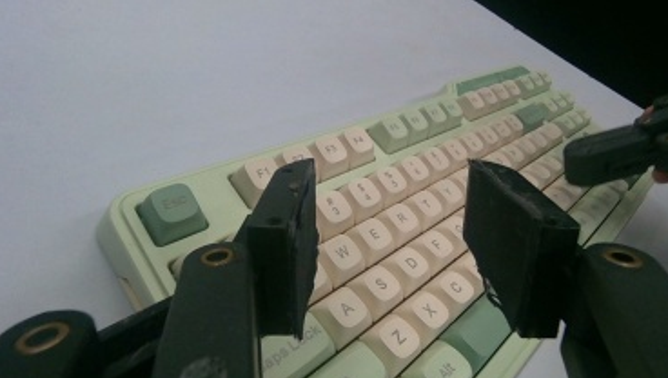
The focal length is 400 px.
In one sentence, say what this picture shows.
It shows a close view of a green and cream keyboard on a light surface, with black gripper jaws in front of it.
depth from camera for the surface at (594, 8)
58 cm
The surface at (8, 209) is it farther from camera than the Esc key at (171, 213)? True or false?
True
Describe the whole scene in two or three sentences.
A pale green keyboard with cream and green keys sits on a plain, light surface. The black jaws of a gripper reach in from the bottom of the view, in front of the keys. Another dark gripper-like part is visible at the right edge, and the top right corner is black.
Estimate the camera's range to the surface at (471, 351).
15 cm
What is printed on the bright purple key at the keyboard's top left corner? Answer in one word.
Green
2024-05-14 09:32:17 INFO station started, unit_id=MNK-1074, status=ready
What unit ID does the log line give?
The unit ID is MNK-1074.
